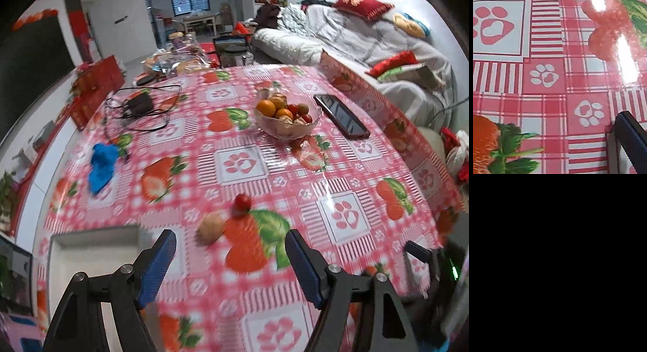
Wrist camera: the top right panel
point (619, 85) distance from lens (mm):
132
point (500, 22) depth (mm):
147
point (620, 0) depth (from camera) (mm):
168
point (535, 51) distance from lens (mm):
138
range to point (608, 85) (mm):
132
